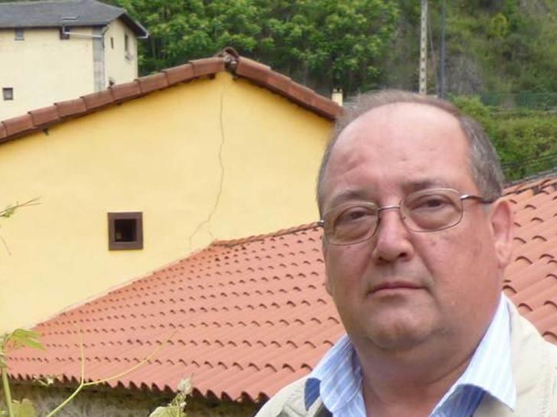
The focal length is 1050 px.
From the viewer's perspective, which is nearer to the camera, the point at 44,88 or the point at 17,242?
the point at 17,242

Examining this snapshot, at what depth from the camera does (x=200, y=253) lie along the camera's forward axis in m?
10.9

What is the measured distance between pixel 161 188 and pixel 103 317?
1944mm

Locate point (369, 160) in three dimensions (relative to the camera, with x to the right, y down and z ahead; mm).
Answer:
(155, -81, 1780)

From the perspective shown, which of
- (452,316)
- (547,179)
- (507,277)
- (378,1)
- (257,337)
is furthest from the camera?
(378,1)

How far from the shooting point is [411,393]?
173 centimetres

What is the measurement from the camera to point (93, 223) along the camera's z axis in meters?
10.6

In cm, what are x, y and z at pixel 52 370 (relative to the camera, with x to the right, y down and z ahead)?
(-164, 118, 766)

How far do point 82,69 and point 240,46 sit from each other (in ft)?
41.8

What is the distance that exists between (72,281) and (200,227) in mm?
1419

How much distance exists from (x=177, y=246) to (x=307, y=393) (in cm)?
906

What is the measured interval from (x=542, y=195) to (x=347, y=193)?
5492 millimetres

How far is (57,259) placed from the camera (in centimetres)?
1046

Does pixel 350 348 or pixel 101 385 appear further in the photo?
pixel 101 385

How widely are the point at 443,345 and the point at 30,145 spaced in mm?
8949

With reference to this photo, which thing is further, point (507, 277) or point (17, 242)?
point (17, 242)

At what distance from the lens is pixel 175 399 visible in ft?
7.16

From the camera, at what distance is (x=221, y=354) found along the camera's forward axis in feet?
20.5

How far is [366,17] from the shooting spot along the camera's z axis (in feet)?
182

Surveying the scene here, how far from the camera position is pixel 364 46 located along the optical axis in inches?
2144

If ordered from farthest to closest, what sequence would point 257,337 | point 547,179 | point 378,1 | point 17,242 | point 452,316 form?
point 378,1 → point 17,242 → point 547,179 → point 257,337 → point 452,316

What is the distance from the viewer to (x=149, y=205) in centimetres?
1078

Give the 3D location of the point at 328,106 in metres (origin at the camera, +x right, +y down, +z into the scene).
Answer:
(0.53, -1.08, 11.10)
